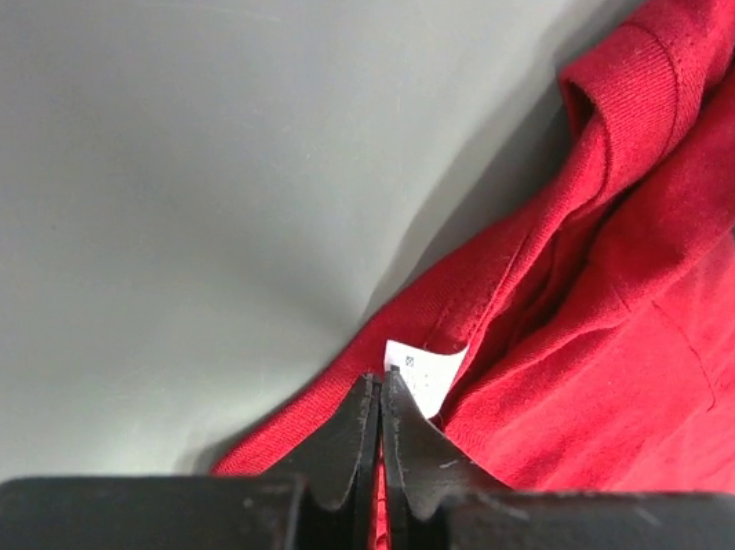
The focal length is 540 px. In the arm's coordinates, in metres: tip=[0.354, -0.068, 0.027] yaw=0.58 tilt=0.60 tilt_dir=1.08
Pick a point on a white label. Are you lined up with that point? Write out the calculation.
White label: pixel (429, 371)
Spot straight below the gripper: (356, 359)
Error right in the picture ≈ 0.014 m
Error up in the picture ≈ 0.001 m
Picture right, in the arm's axes = (cos(yaw), sin(yaw)) = (cos(0.58), sin(0.58)) = (0.836, 0.548)
Picture up, in the arm's axes = (-sin(yaw), cos(yaw)) = (-0.548, 0.836)
Move = error right × picture right + error up × picture up = 0.014 × (0.836, 0.548) + 0.001 × (-0.548, 0.836) = (0.011, 0.009) m
New position = tip + move = (0.354, -0.068) + (0.011, 0.009) = (0.365, -0.059) m
Distance to move = √(0.011² + 0.009²) = 0.014 m
Lined up (within 0.02 m)? 0.014 < 0.02, so yes
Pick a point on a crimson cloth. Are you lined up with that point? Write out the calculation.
Crimson cloth: pixel (619, 371)
Spot straight below the gripper: (356, 359)
Error right in the picture ≈ 0.112 m
Error up in the picture ≈ -0.044 m
Picture right, in the arm's axes = (cos(yaw), sin(yaw)) = (cos(0.58), sin(0.58)) = (0.836, 0.548)
Picture up, in the arm's axes = (-sin(yaw), cos(yaw)) = (-0.548, 0.836)
Move = error right × picture right + error up × picture up = 0.112 × (0.836, 0.548) + (-0.044) × (-0.548, 0.836) = (0.118, 0.025) m
New position = tip + move = (0.354, -0.068) + (0.118, 0.025) = (0.472, -0.043) m
Distance to move = √(0.118² + 0.025²) = 0.121 m
Lined up (within 0.02 m)? 0.121 ≥ 0.02, so no
